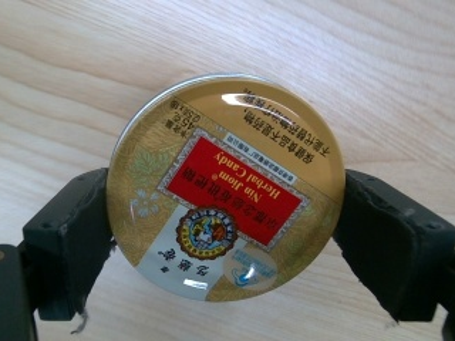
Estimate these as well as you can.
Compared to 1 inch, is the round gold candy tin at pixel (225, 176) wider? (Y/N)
Y.
